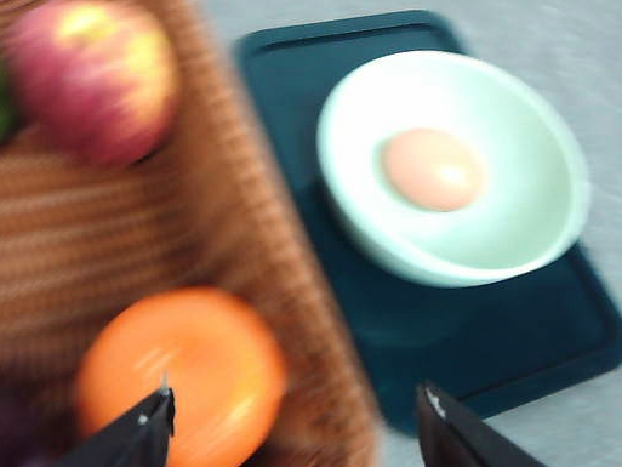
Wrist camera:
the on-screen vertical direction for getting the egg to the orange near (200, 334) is down
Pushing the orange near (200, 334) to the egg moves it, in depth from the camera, farther
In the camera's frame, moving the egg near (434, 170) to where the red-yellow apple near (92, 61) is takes 17.3 cm left, 2.9 cm up and 10.1 cm back.
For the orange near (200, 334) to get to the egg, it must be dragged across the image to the right.
